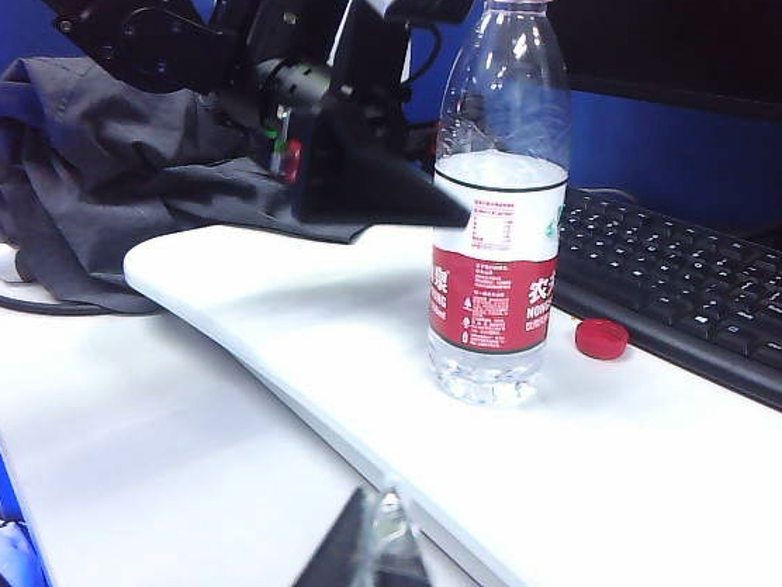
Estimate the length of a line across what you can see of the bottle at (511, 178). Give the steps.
Real size ≈ 6.3 cm
Opposite edges: (435, 172), (566, 184)
Size in the image = √((566 - 435)² + (184 - 172)²) = 132 px
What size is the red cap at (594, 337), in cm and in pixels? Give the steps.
Real size ≈ 3.1 cm
Opposite edges: (576, 335), (626, 342)
Size in the image = √((626 - 576)² + (342 - 335)²) = 50 px
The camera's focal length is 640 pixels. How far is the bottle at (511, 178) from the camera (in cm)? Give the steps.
Distance from the camera = focal length × real size / size in the image = 640 × 6.3 / 132 = 30.5 cm
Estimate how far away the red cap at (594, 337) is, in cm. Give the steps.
Distance from the camera = focal length × real size / size in the image = 640 × 3.1 / 50 = 39.7 cm
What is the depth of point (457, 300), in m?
0.328
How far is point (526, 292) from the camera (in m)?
0.319
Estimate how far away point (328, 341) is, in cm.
40.6
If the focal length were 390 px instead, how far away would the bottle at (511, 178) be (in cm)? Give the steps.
Distance from the camera = focal length × real size / size in the image = 390 × 6.3 / 132 = 18.6 cm
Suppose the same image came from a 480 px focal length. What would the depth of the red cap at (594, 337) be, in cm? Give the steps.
Distance from the camera = focal length × real size / size in the image = 480 × 3.1 / 50 = 29.8 cm
